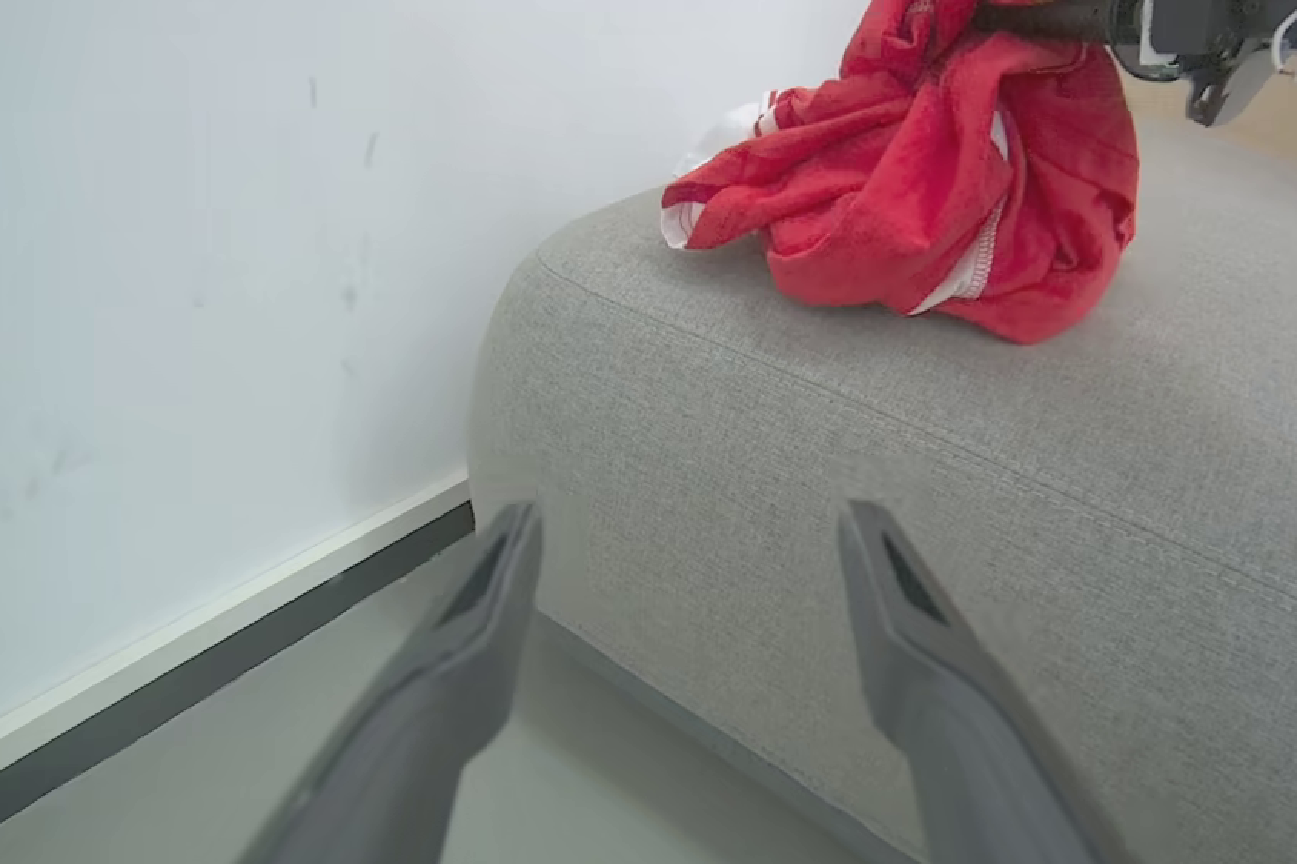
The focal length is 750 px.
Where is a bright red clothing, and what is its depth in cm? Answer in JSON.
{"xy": [947, 191], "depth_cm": 30.2}
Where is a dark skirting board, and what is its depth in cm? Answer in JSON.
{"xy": [85, 744], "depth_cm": 44.9}
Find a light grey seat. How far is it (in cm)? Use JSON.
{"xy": [1082, 454], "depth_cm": 30.3}
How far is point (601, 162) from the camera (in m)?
0.627
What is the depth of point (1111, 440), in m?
0.305
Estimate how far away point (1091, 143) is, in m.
0.311
